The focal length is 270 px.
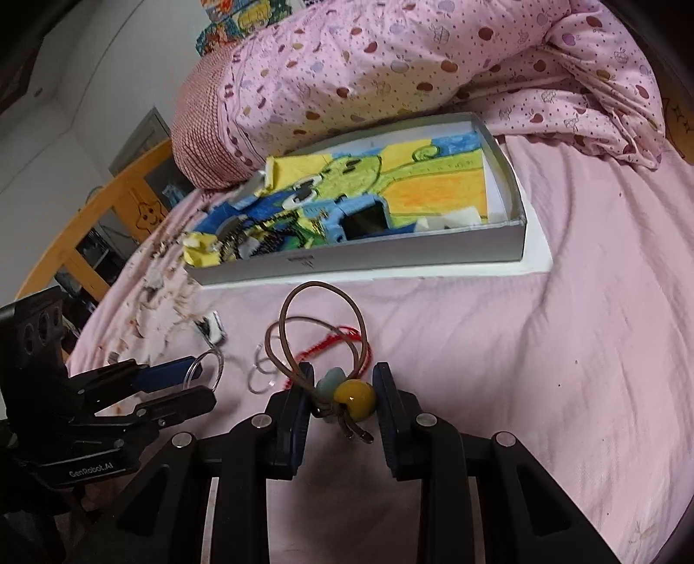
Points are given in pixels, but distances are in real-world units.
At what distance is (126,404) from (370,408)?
0.283m

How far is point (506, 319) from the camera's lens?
0.129 m

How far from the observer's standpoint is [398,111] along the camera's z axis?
0.280 meters

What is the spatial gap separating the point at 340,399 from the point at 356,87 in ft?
1.093

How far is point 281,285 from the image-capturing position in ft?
0.751

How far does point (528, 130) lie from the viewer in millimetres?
213

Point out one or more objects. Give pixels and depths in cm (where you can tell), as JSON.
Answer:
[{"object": "brown cord bracelet", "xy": [323, 329]}, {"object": "yellow bead", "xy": [354, 399], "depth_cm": 10.3}, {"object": "blue watch", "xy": [363, 218], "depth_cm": 19.0}]

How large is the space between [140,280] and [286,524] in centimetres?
51.6

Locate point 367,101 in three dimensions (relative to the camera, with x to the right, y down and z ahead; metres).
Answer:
(0.031, -0.252, 0.265)

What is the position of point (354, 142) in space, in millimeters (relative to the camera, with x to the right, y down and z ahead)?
(18, -234, 342)

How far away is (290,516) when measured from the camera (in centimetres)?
10.5

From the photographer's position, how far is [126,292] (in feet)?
1.260

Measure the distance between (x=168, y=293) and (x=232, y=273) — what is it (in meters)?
0.162

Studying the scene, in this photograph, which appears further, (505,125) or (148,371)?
(505,125)

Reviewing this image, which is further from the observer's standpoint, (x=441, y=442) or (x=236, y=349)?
(x=236, y=349)

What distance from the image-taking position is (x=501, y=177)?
184 millimetres

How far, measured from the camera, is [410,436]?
76mm

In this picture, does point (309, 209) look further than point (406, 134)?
No
